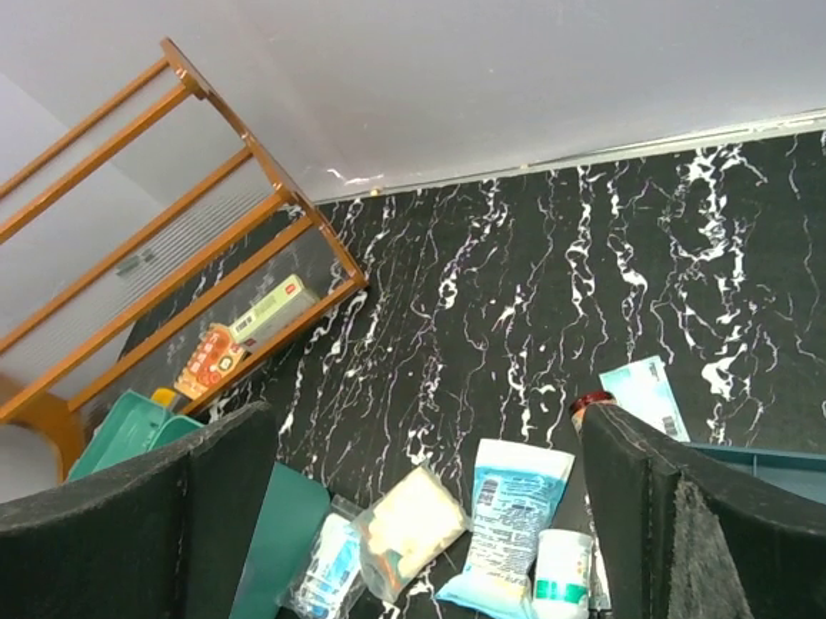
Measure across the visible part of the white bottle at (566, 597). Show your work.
Physical size ~ 4.2 cm
Opposite edges: (533, 596), (587, 599)
Size in pixels = sqrt((587 - 533)**2 + (599 - 596)**2) = 54 px
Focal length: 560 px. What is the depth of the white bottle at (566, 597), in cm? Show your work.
Depth = focal length * physical size / size in pixels = 560 * 4.2 / 54 = 43.6 cm
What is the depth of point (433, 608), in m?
0.511
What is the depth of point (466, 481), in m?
0.558
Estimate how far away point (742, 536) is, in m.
0.070
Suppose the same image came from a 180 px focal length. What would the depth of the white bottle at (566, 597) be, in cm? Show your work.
Depth = focal length * physical size / size in pixels = 180 * 4.2 / 54 = 14.0 cm
